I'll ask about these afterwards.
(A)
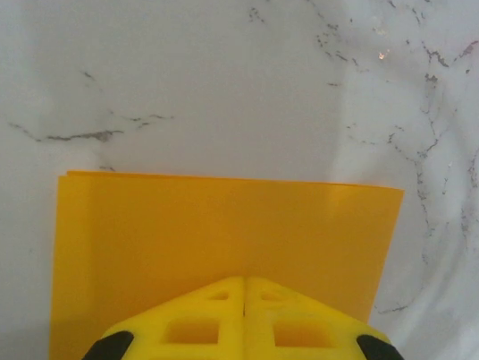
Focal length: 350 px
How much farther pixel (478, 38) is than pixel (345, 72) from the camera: 3 cm.
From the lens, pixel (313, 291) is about 11 cm away.
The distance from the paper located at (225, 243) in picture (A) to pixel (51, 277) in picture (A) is 4 cm.
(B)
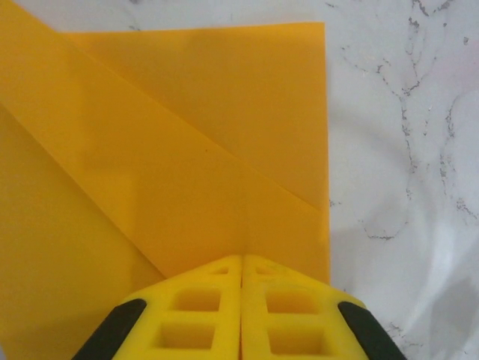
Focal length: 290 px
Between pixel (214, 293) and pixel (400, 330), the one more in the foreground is pixel (214, 293).
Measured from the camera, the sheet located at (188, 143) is 7 cm away.
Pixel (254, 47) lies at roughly 8 cm from the camera.
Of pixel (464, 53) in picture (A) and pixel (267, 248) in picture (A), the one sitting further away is pixel (464, 53) in picture (A).
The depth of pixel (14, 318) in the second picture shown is 6 cm.
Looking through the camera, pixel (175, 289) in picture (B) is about 7 cm away.
